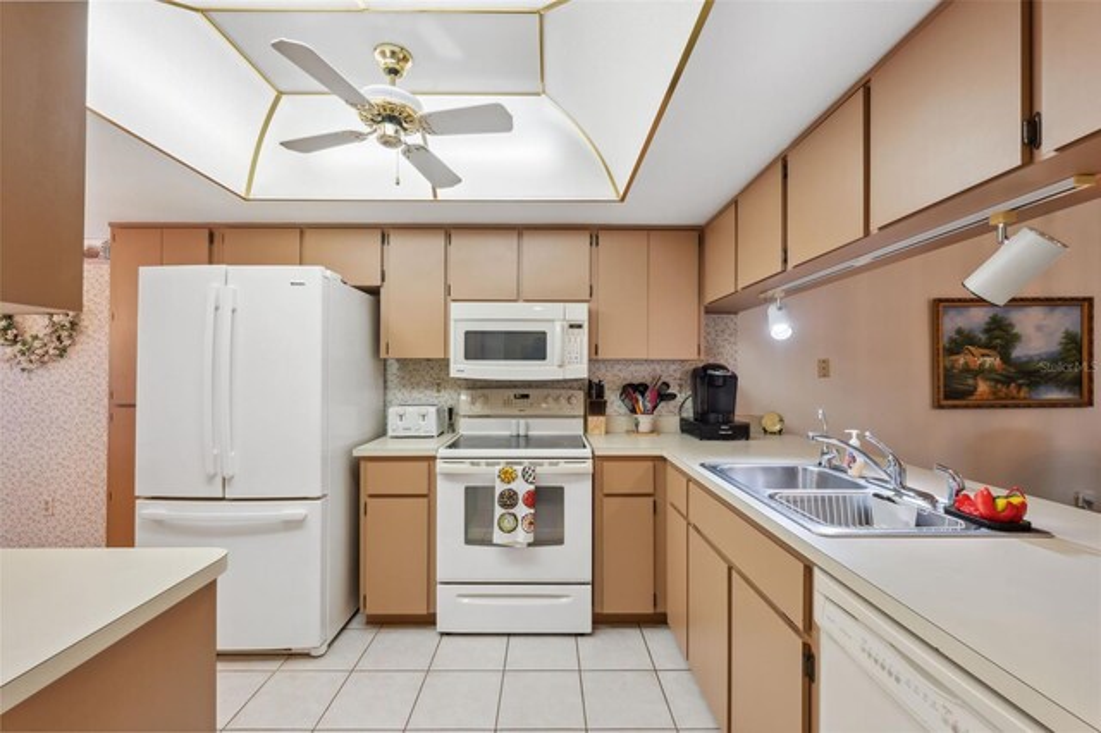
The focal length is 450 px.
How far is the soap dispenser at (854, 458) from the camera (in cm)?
158.2
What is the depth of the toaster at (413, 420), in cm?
257.4
